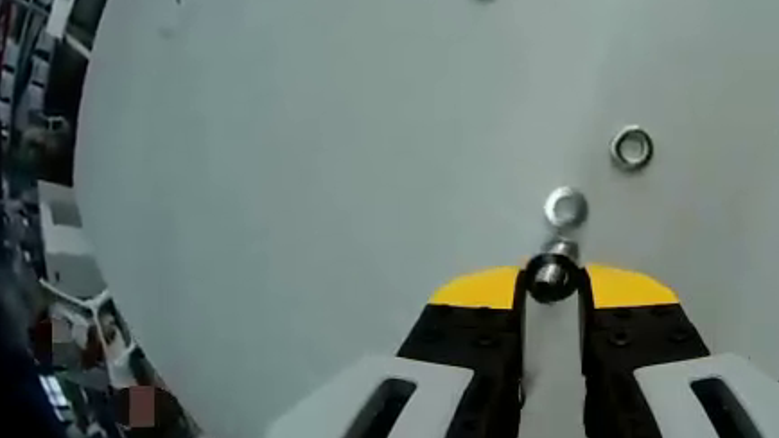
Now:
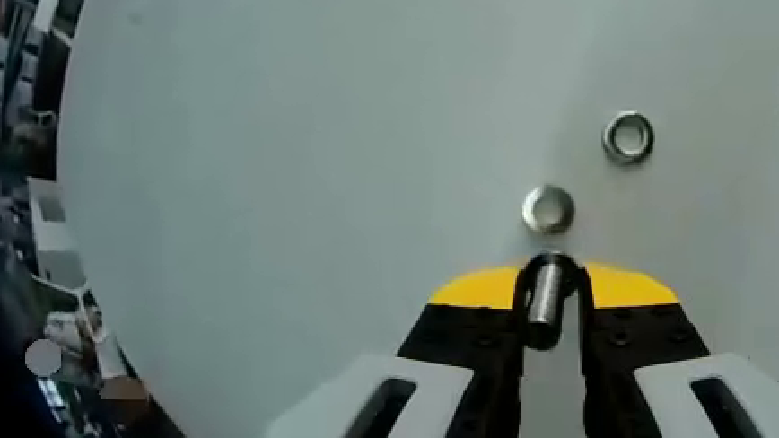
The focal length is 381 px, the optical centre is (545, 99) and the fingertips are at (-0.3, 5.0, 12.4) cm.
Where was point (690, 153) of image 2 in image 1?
[687, 163]
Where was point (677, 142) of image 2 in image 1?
[676, 153]
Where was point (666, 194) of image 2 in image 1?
[665, 200]
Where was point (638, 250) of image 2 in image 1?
[641, 251]
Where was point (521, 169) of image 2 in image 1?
[537, 180]
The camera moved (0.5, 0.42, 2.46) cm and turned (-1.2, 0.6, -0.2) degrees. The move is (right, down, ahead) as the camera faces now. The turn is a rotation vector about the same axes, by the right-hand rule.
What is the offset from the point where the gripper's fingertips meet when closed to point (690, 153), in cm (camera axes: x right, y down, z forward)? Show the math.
Same point in image 1: (687, 163)
Lens distortion: small
With the camera's turn undone = (687, 163) rotated by (1.2, -0.6, 0.2) degrees = (682, 155)
Parallax in x = 682 - 690 = -8 px, too small to triangulate
Depth ~ 13.7 cm
Right of the camera ~ 5.5 cm
Down from the camera ~ 2.1 cm
Offset = (right, down, depth) - fingertips = (5.5, 2.1, 13.7) - (-0.3, 5.0, 12.4) = (5.8, -2.9, 1.3) cm
Is that point where the fingertips would close? no
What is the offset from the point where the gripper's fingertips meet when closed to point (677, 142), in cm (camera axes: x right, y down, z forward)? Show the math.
Same point in image 1: (676, 153)
Lens distortion: small
With the camera's turn undone = (676, 153) rotated by (1.2, -0.6, 0.2) degrees = (671, 145)
Parallax in x = 671 - 677 = -6 px, too small to triangulate
Depth ~ 13.9 cm
Right of the camera ~ 5.1 cm
Down from the camera ~ 1.7 cm
Offset = (right, down, depth) - fingertips = (5.1, 1.7, 13.9) - (-0.3, 5.0, 12.4) = (5.4, -3.3, 1.5) cm
Is that point where the fingertips would close? no
